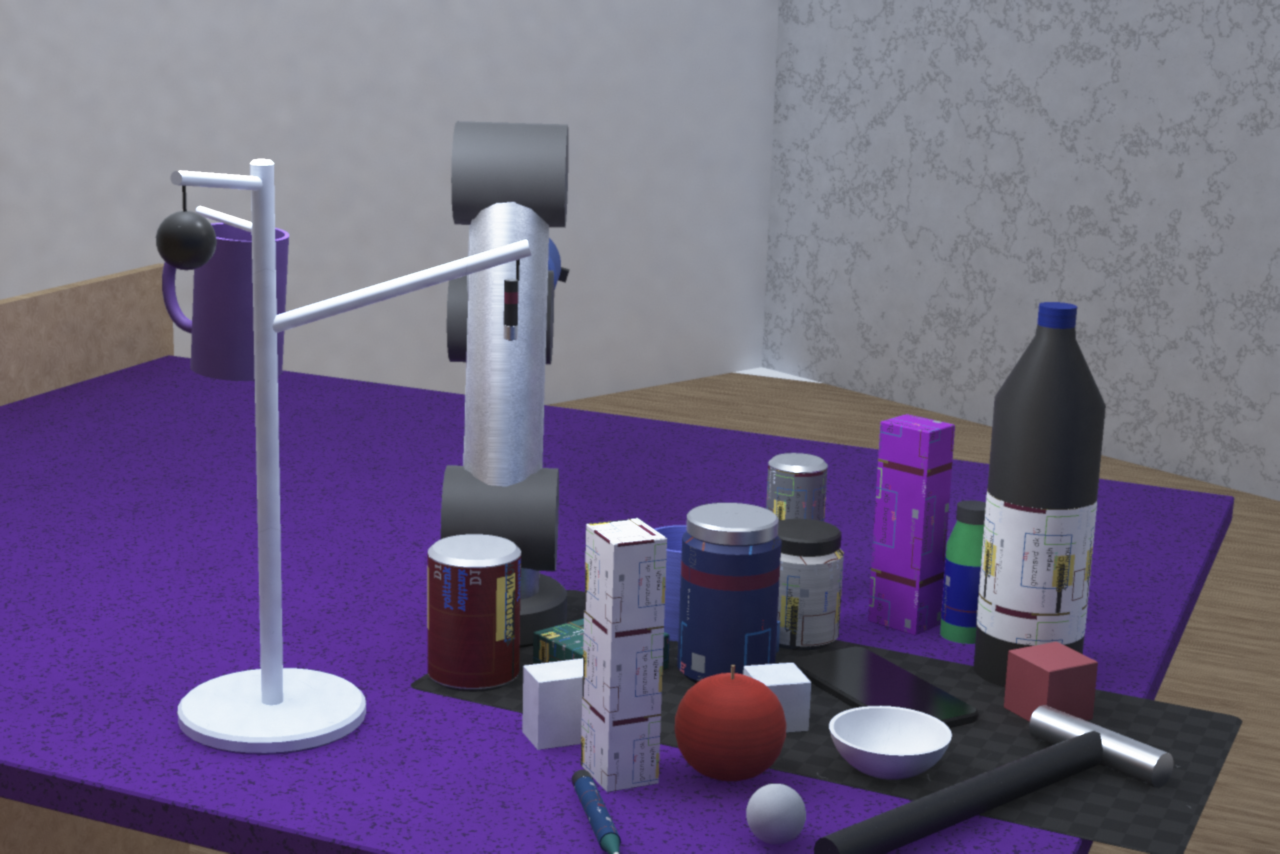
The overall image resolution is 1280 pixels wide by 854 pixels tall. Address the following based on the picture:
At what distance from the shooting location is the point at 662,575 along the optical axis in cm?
132.3

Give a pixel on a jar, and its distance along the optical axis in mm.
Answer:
[728, 589], 1512 mm

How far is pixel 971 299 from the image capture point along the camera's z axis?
5.728 metres

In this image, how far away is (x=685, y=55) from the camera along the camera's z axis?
5920 millimetres

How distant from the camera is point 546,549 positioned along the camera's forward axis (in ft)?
5.255

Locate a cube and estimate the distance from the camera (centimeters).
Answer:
[1050, 681], 146.8 centimeters

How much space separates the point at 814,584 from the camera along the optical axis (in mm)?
1608

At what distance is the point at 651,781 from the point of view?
1361 millimetres

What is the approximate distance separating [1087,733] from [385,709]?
532 mm

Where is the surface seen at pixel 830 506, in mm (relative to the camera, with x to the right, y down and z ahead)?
(204, 85, 2046)

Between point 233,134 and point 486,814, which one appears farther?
point 233,134

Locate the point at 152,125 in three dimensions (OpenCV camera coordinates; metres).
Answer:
(-1.219, -0.754, 4.780)

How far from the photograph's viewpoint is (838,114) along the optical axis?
6.019 meters

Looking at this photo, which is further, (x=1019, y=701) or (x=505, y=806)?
(x=1019, y=701)

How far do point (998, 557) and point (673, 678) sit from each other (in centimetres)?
28.1

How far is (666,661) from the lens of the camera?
157.5cm

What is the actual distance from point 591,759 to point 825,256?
4884 millimetres

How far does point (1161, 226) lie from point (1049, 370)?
3.887 m

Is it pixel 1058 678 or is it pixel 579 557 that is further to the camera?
pixel 579 557
